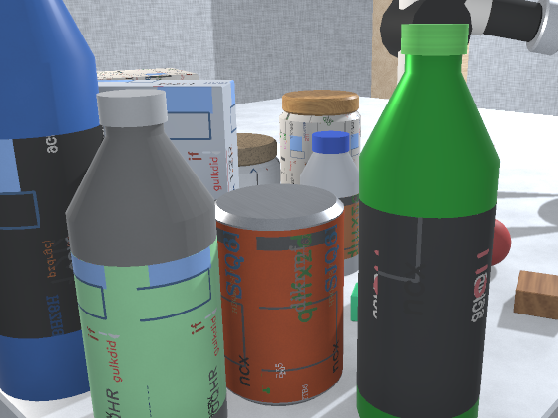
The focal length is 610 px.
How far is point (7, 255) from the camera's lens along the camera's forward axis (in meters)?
0.325

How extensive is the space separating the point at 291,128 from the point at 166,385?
0.299 meters

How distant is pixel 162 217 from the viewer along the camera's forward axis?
26.5 cm

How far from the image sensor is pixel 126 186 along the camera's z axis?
265 mm

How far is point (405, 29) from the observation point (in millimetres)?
267

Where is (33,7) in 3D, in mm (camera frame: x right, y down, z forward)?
(-120, -99, 304)

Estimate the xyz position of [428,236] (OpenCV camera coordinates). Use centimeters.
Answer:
(6.7, 1.2, 26.7)

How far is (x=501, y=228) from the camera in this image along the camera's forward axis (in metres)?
0.492

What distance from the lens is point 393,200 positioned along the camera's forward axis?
0.269 metres

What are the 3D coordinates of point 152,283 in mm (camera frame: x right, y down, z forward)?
(-55, 33, 269)

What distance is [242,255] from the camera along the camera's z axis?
0.310 meters

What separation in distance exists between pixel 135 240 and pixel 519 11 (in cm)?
62.8

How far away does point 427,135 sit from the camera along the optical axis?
0.857 ft

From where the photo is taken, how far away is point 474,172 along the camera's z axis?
0.853 feet

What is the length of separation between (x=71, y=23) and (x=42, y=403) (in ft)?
0.688
